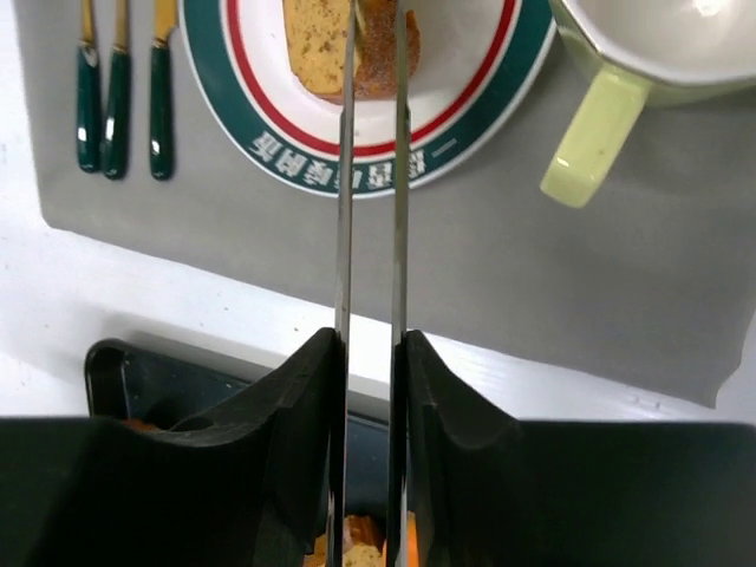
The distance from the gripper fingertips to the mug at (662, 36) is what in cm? 17.6
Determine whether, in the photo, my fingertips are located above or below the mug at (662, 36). below
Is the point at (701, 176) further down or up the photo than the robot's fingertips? up
